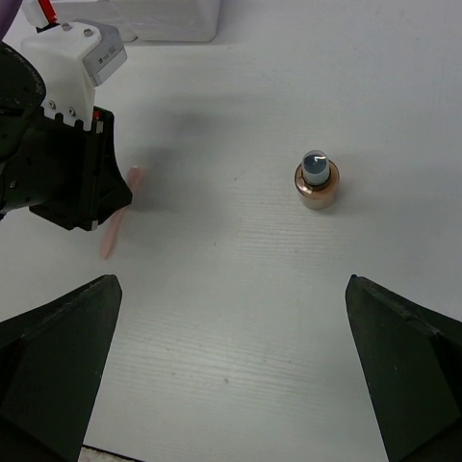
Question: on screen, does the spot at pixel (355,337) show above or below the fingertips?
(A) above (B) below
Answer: (B) below

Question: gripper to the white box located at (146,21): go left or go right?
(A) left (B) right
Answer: (A) left

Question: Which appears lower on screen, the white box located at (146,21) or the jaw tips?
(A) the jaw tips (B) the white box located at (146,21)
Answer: (A) the jaw tips

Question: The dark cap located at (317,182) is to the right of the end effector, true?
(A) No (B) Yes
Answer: (B) Yes

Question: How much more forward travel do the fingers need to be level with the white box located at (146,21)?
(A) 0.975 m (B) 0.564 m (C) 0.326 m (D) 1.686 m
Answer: (C) 0.326 m

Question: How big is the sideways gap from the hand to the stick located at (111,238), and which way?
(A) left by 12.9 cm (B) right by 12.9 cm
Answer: (A) left by 12.9 cm

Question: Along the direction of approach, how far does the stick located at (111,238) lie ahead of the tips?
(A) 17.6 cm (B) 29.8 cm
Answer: (A) 17.6 cm

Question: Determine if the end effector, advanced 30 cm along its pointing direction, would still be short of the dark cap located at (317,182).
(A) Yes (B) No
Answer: (B) No

